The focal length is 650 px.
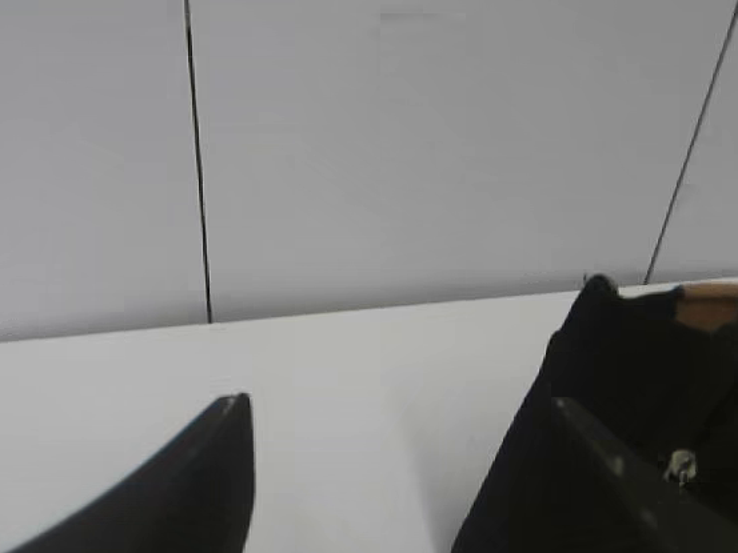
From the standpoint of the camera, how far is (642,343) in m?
0.20

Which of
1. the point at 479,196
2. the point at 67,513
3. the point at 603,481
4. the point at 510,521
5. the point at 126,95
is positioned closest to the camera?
the point at 603,481

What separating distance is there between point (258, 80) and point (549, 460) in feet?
1.19

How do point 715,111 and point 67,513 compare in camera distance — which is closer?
point 67,513

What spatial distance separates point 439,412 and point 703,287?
0.21 m

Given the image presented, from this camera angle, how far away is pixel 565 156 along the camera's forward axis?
498 millimetres

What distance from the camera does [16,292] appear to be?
0.45m

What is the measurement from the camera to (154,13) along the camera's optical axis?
38.4cm

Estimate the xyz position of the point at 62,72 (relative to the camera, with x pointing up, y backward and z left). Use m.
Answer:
(0.119, -0.388, 0.179)

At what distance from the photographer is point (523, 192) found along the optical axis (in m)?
0.51

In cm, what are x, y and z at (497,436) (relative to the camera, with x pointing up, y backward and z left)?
(-9.7, -39.9, -7.8)

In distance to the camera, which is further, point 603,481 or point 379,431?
point 379,431

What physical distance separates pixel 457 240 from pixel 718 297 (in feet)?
0.98

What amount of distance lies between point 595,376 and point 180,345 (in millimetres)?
306

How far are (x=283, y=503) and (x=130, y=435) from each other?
10.0 centimetres

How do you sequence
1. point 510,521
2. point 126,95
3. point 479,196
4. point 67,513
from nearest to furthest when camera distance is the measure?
1. point 510,521
2. point 67,513
3. point 126,95
4. point 479,196

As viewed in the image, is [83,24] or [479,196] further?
[479,196]

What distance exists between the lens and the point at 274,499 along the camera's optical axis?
0.35m

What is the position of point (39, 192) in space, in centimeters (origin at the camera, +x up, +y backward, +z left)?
(5.3, -41.8, 20.6)

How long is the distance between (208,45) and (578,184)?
11.55 inches

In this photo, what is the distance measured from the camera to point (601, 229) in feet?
1.78

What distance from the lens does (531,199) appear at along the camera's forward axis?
0.51m

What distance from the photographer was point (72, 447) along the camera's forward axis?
1.206 ft
